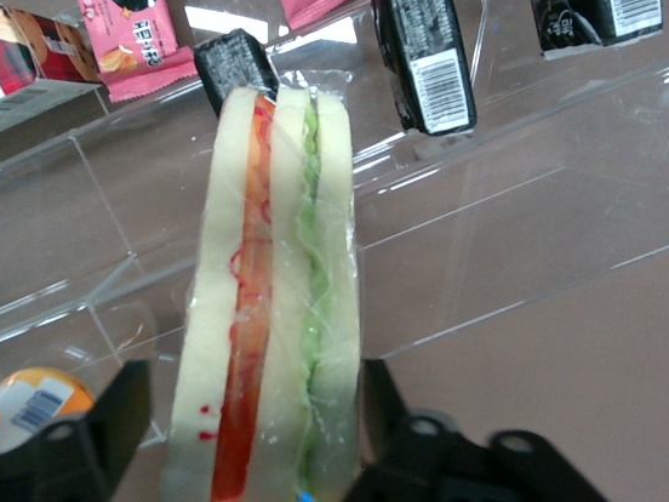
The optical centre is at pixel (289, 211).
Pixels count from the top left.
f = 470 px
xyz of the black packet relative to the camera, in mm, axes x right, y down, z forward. (-21, -62, 194)
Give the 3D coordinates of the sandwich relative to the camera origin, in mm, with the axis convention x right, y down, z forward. (-5, 27, 132)
